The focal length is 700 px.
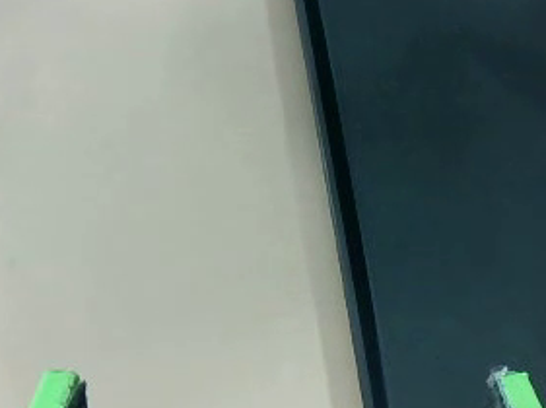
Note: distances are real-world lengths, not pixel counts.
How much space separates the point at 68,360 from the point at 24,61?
154 millimetres

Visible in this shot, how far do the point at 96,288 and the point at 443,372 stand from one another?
0.173 m

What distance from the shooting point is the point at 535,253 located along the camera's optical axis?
0.343m

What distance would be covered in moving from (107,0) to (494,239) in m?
0.235

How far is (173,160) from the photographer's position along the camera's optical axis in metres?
0.341

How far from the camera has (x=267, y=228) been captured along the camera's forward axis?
0.339m

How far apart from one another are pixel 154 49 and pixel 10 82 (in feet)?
0.253

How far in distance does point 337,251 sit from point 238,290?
0.051m

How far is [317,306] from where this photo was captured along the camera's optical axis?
13.16 inches

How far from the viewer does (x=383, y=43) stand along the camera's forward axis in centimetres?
35.6

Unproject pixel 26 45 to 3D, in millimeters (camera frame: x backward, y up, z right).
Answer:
(-346, 82, -129)

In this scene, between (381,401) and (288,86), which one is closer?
(381,401)

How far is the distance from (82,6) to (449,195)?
8.42 inches

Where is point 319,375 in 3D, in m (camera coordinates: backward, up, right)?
(-0.329, -0.082, 0.022)

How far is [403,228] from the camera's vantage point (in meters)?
0.341

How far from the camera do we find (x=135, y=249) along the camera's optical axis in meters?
0.333

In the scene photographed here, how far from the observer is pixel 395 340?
0.331 metres

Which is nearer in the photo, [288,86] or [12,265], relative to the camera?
[12,265]

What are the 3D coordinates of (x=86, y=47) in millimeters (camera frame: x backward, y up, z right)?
(-348, 80, -96)

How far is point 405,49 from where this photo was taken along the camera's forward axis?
0.356 metres
